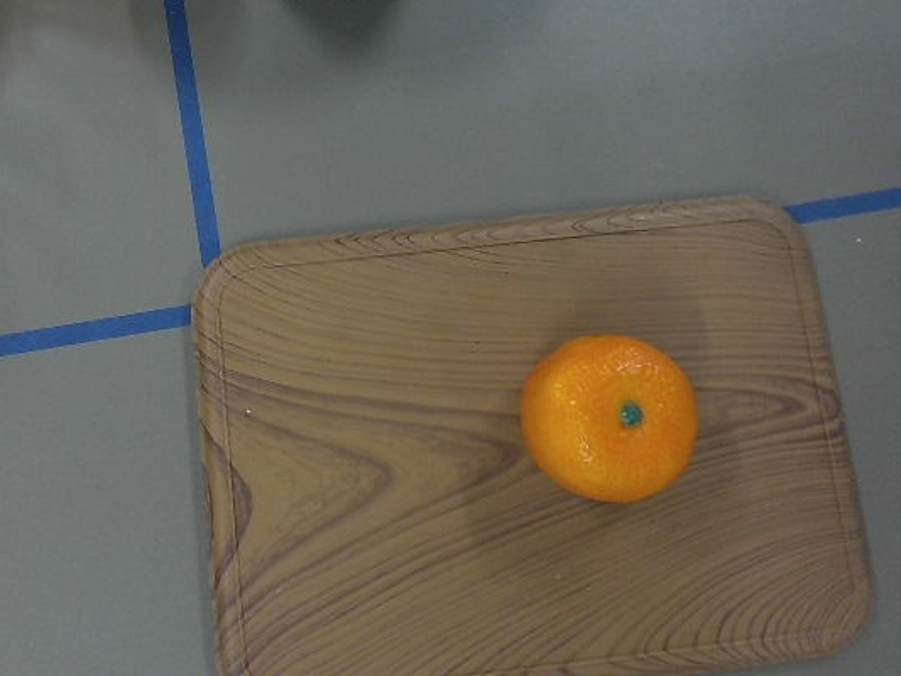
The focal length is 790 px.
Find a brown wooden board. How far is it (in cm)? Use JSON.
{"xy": [391, 534], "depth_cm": 34.9}
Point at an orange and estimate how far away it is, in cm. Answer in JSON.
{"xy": [609, 411], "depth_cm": 31.8}
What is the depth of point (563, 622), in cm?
34.6
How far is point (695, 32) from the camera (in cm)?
41.5
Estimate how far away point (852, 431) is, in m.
0.380
